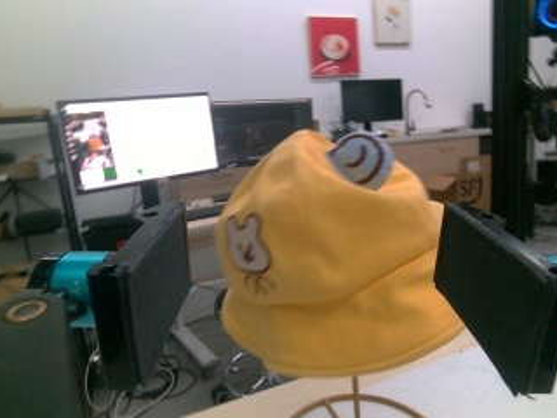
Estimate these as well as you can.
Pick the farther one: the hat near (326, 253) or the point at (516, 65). the point at (516, 65)
